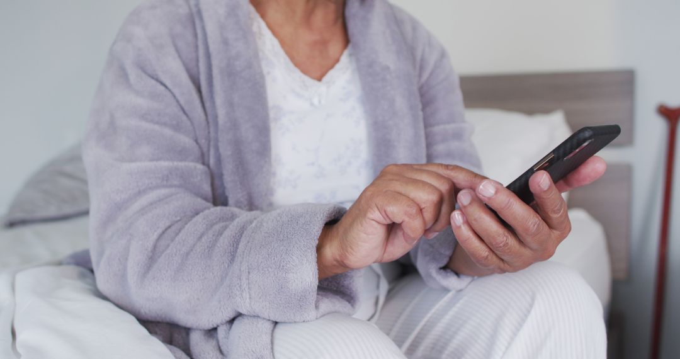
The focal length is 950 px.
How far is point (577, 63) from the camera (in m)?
1.992
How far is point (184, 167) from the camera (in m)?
1.273
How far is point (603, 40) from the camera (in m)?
1.953
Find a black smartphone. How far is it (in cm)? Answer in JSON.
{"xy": [566, 157], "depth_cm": 107.8}
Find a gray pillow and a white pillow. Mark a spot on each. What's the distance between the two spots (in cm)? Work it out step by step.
Gray pillow: pixel (52, 191), depth ≈ 207.9 cm
White pillow: pixel (514, 140), depth ≈ 184.6 cm
Difference in the image plane ≈ 97.1 cm
Depth difference = 207.9 - 184.6 = 23.3 cm
Straight-line distance = √(difference in the image plane² + depth difference²) = √(97.1² + 23.3²) = 99.9 cm
